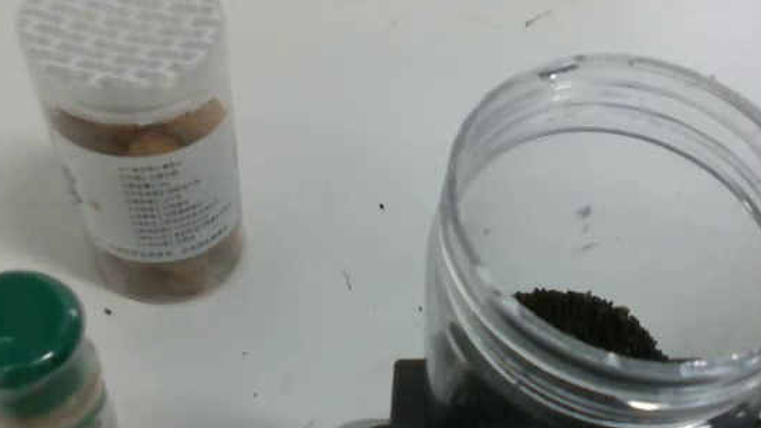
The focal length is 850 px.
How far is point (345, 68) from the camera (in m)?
0.45
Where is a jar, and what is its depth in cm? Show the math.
Location: (123, 43)
Endpoints: (52, 139), (233, 123)
Span in pixels = sqrt((233 - 52)^2 + (139 - 123)^2) = 182 px
Physical span: about 6.0 cm
Depth = focal length * physical span / span in pixels = 850 * 6.0 / 182 = 28.0 cm
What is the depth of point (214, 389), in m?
0.34
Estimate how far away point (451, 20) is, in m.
0.48
